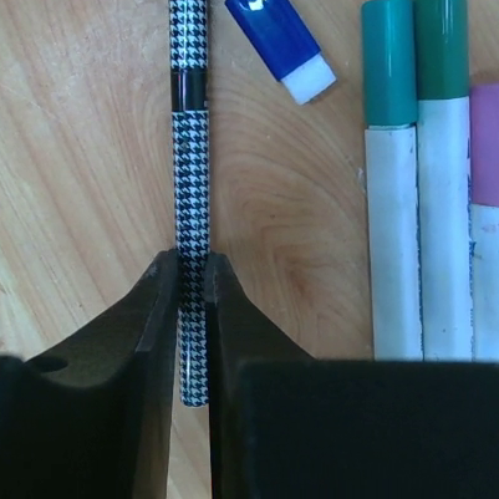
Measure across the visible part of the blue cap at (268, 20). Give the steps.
Real size ~ 1.2 cm
Opposite edges: (247, 35), (291, 5)
Size in pixels = sqrt((291 - 247)**2 + (35 - 5)**2) = 53 px
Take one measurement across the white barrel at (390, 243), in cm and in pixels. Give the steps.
Real size ~ 1.2 cm
Opposite edges: (370, 244), (417, 243)
Size in pixels = sqrt((417 - 370)**2 + (244 - 243)**2) = 47 px
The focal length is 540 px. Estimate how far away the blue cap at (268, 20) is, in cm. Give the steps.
Distance from the camera = focal length * real size / size in pixels = 540 * 1.2 / 53 = 12.2 cm
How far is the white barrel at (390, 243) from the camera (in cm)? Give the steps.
Distance from the camera = focal length * real size / size in pixels = 540 * 1.2 / 47 = 13.8 cm
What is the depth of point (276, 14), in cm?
12.6
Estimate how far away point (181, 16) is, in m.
0.132
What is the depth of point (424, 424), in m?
0.032
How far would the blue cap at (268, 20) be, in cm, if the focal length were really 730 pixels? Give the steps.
Distance from the camera = focal length * real size / size in pixels = 730 * 1.2 / 53 = 16.5 cm
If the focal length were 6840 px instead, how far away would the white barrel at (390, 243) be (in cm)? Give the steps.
Distance from the camera = focal length * real size / size in pixels = 6840 * 1.2 / 47 = 174.6 cm
